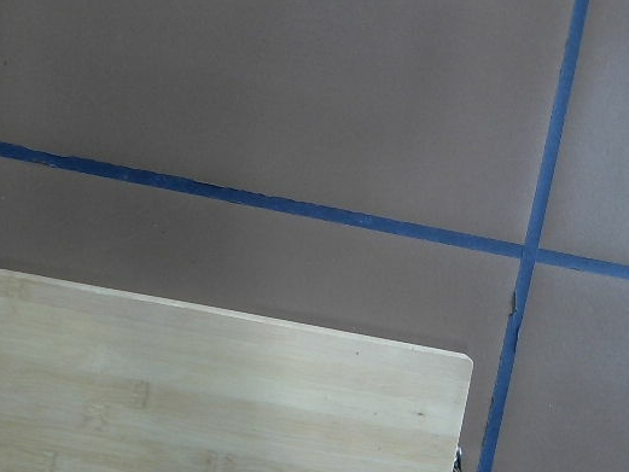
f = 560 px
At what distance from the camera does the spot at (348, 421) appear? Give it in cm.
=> ~38.7 cm
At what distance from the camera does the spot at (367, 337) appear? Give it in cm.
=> ~39.2 cm
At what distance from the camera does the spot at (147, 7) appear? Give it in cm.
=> ~38.1 cm
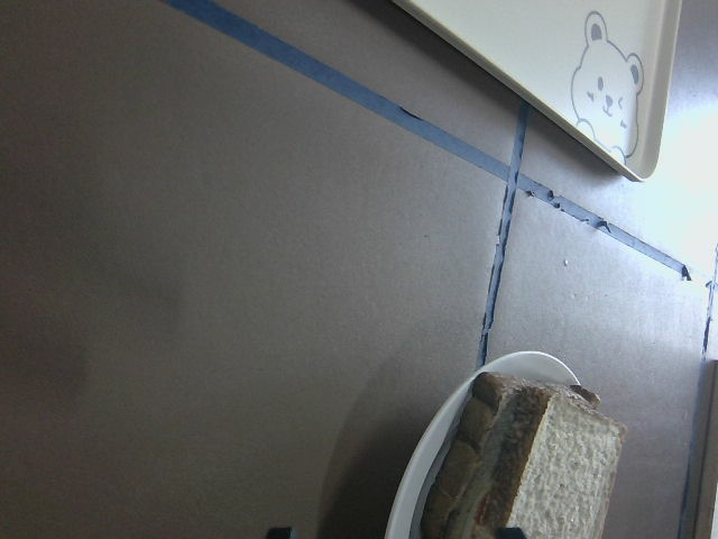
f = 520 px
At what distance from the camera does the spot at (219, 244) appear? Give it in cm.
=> ~21.8 cm
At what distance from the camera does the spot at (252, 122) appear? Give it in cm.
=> ~22.5 cm
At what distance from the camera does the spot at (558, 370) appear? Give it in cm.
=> ~32.5 cm
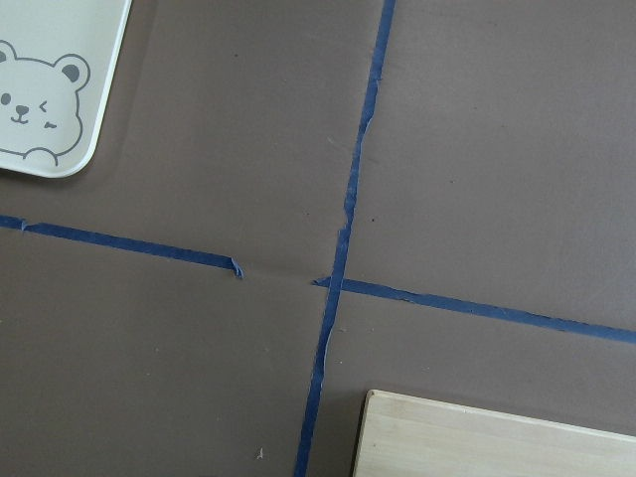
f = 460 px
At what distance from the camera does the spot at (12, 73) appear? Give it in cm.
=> ~40.2 cm
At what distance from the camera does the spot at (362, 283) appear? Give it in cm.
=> ~38.5 cm
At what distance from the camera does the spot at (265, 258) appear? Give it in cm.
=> ~38.8 cm
